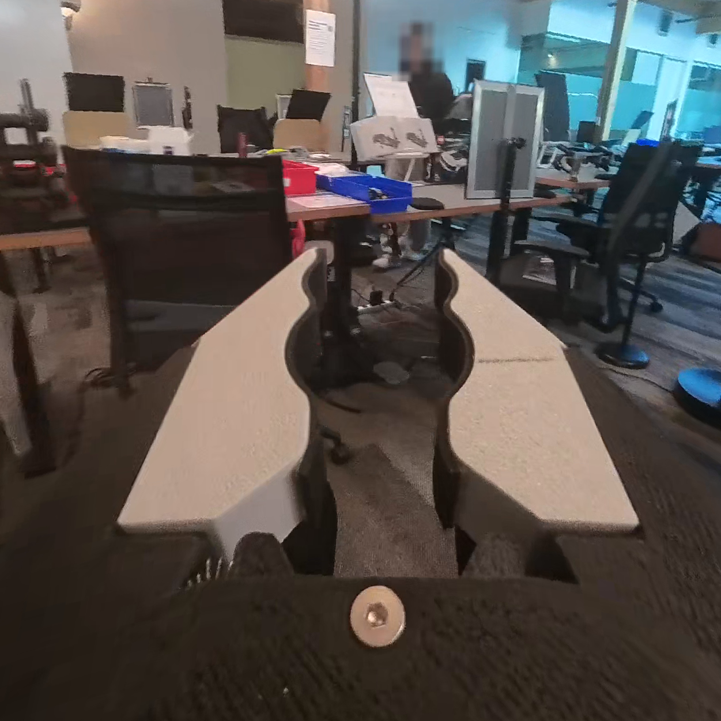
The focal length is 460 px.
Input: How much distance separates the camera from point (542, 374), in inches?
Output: Roughly 3.4 in.
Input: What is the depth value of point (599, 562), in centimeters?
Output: That's 6.2 cm.
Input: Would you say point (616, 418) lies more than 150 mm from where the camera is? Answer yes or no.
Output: No
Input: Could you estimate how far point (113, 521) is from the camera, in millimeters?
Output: 69 mm.
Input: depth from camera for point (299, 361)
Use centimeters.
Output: Estimated at 9.8 cm.
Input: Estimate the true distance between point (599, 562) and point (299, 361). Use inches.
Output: About 2.4 in.
